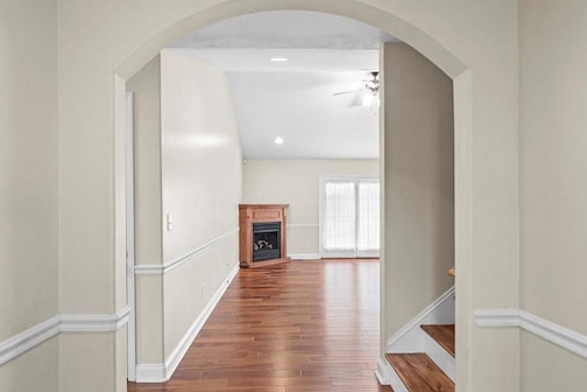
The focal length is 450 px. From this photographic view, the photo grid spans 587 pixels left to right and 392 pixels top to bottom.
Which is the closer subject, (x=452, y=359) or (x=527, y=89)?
(x=527, y=89)

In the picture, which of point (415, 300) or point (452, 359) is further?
point (415, 300)

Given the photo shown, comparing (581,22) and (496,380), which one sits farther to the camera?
(496,380)

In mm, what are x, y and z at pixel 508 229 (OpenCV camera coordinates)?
(867, 135, 1824)

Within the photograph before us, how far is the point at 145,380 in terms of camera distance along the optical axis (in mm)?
3244

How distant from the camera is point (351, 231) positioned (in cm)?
1057

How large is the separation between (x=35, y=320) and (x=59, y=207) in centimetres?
43

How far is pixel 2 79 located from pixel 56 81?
13.6 inches

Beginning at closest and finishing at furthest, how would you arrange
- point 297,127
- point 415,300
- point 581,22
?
point 581,22 → point 415,300 → point 297,127

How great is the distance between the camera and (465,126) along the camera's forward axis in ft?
6.11

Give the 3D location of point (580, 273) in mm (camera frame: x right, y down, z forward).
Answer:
(931, 252, 1463)

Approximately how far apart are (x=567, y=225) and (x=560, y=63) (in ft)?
1.83

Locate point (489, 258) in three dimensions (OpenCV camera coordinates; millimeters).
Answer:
(791, 253, 1817)

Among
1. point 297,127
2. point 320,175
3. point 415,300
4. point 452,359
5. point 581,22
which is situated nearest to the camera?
point 581,22

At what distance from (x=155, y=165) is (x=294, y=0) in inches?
72.9

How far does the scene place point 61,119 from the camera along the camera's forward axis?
5.76 feet

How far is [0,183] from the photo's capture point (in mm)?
1386

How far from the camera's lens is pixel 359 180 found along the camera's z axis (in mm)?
10553

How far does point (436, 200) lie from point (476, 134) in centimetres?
151

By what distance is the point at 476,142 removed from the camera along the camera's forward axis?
6.02 feet

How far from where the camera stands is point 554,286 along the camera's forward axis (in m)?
1.61

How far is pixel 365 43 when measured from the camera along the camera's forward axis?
11.5 ft

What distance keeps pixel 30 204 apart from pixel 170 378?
2.21m
